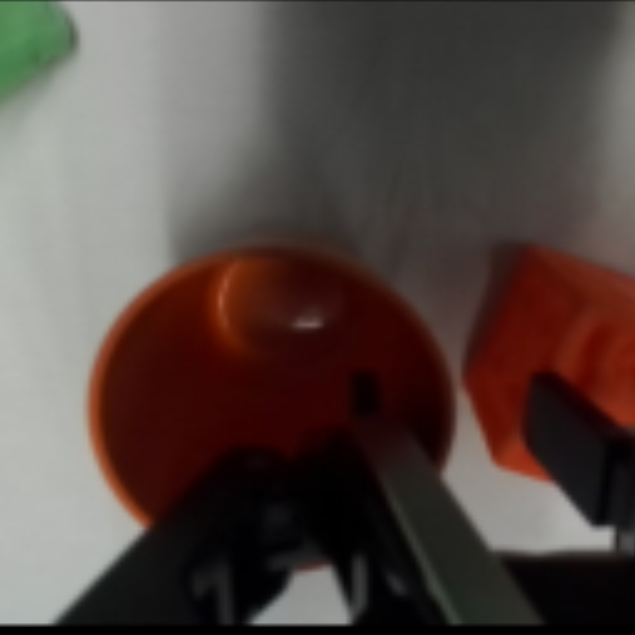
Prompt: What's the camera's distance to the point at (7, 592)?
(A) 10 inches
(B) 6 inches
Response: (A)

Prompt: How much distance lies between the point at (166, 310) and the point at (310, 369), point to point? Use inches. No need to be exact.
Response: 2 inches

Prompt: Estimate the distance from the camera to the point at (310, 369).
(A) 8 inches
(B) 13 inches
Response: (A)

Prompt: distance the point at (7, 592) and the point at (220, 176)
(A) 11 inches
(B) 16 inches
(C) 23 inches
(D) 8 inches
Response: (D)

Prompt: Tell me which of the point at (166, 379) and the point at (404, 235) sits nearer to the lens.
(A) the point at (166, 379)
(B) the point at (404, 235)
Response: (A)

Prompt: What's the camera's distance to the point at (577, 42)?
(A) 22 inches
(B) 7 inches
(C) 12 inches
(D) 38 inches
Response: (B)

